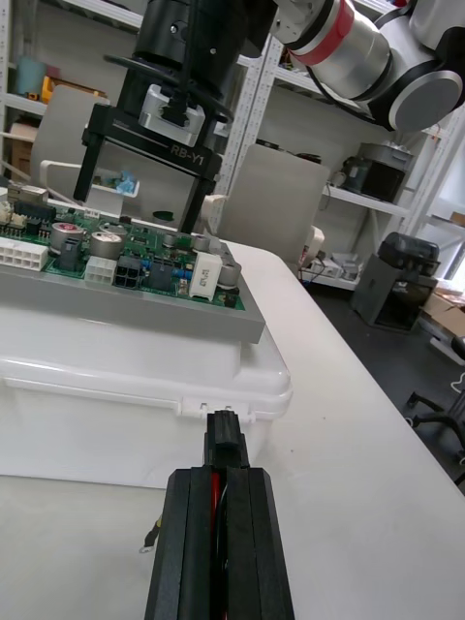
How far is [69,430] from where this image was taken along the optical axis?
240 millimetres

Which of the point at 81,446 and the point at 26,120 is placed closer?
the point at 81,446

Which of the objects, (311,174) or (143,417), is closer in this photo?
(143,417)

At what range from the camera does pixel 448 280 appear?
317.2 centimetres

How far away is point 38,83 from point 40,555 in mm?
2653

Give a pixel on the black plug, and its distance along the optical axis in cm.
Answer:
[224, 433], 11.6 cm

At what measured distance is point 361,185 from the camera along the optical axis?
2794 mm

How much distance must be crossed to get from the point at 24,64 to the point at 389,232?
264.5cm

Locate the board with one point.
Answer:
(116,257)

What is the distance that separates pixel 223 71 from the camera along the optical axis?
310 millimetres

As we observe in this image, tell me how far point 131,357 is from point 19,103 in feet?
8.145

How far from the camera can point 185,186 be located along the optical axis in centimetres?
275.9

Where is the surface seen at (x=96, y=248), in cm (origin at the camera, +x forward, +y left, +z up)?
(21.8, 7.6, 3.5)

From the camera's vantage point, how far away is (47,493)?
0.798 feet

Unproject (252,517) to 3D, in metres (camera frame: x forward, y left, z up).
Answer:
(0.089, -0.005, -0.049)

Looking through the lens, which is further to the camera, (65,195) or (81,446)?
(65,195)

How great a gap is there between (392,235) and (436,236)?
1.974 feet

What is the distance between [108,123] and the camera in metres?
0.312

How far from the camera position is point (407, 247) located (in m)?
2.652
